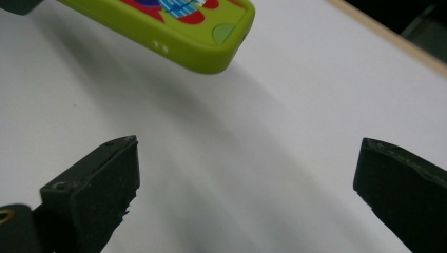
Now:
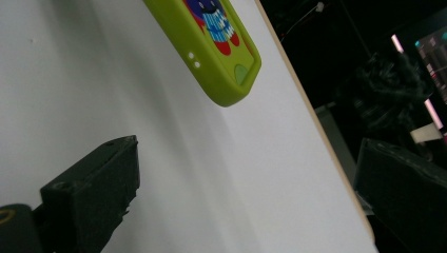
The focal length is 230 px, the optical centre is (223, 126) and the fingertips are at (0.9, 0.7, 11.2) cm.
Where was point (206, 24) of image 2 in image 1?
[165, 7]
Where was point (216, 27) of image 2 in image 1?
[179, 4]
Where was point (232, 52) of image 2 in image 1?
[207, 17]
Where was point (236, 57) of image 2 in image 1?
[214, 19]
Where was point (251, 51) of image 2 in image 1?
[239, 3]
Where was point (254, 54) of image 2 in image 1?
[243, 4]
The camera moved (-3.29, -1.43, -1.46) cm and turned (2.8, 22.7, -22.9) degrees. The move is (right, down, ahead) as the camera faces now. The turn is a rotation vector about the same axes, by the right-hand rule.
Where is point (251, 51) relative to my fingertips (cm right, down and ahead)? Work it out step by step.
Match in image 1: (239, 3)
Lens distortion: small
With the camera's turn undone = (239, 3) rotated by (-2.8, -22.7, 22.9) degrees = (194, 13)
Parallax in x = 194 - 251 = -57 px
Pixels from centre = 194 - 223 = -29 px
Depth = (focal length * move right - pixels from centre * move ahead) / parallax = (230 * (-3.29) - (-29) * (-1.46)) / (-57) = (-756.7 - 42.34) / (-57) = -799.04 / (-57) = 14.0 cm
Right of the camera = (x - centre x) * depth / focal length = (251 - 223) * 14.0 / 230 = 1.7 cm
Down from the camera = (y - centre y) * depth / focal length = (51 - 126) * 14.0 / 230 = -4.6 cm
Offset = (right, down, depth) - fingertips = (1.7, -4.6, 14.0) - (0.9, 0.7, 11.2) = (0.8, -5.3, 2.8) cm
Would closing now pinch that exact spot? no
